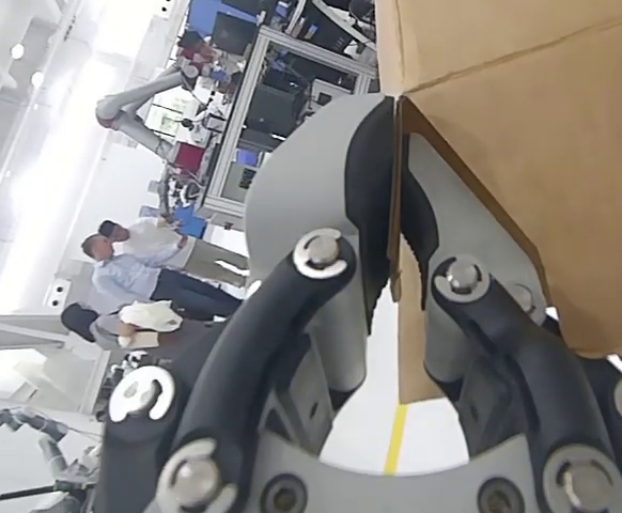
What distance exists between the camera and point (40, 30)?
7.14 m

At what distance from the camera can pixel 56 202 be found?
25.076 ft

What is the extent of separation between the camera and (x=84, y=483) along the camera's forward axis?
378.3 centimetres

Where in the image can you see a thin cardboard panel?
[581, 44]

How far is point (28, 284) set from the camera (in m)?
7.78

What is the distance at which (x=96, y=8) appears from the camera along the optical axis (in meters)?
7.16

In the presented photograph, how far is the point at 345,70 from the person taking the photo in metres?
3.27

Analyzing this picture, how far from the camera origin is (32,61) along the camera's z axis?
7.20 meters
